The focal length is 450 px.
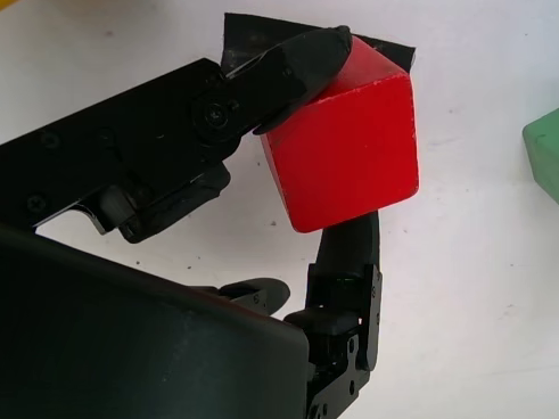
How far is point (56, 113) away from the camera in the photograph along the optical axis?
0.191 metres

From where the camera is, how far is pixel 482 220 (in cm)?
28.0

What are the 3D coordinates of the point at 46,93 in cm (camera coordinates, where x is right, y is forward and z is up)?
(-9.7, 18.5, 4.8)

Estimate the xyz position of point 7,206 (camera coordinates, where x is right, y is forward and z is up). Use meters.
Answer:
(-0.043, 0.069, 0.000)

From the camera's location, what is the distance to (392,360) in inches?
14.96

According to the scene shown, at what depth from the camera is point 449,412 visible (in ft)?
1.548

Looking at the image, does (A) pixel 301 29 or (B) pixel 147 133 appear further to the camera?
(A) pixel 301 29

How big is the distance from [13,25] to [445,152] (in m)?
0.206

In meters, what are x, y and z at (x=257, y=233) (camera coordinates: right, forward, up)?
(-0.012, 0.257, -0.014)

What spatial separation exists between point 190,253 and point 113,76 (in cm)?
11.0

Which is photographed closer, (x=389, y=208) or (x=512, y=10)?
(x=512, y=10)

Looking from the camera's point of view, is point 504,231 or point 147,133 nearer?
point 147,133

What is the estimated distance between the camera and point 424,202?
0.262 metres

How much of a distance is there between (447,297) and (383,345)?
6.8 cm

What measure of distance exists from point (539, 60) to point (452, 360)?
0.277 meters

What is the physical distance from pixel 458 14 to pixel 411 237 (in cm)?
13.4

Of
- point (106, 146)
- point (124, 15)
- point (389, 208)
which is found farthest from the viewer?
point (389, 208)

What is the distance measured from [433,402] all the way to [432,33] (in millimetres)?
383

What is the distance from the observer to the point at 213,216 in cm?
24.3

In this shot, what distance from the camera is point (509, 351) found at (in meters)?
0.401

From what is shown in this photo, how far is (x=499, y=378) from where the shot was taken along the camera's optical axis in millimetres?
436

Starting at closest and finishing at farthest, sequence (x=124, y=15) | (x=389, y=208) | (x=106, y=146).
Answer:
(x=106, y=146), (x=124, y=15), (x=389, y=208)

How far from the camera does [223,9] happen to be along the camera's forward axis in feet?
0.574
